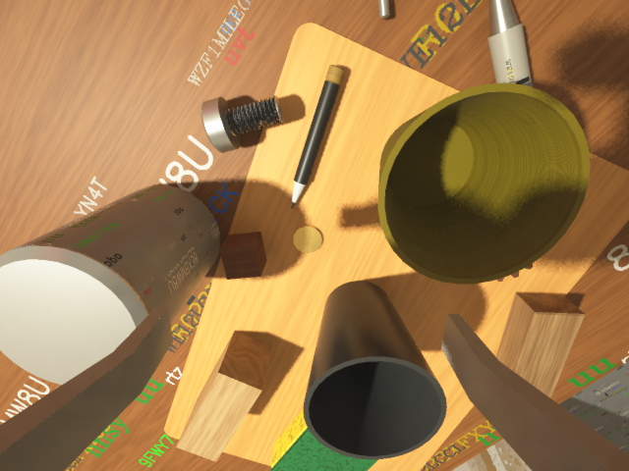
the block at x=226, y=396 depth value: 0.237 m
depth reading for the coin at x=307, y=238: 0.235 m
closer one (the cup at x=370, y=391, the bolt at x=237, y=120): the bolt
range to the cube at x=243, y=255: 0.217 m
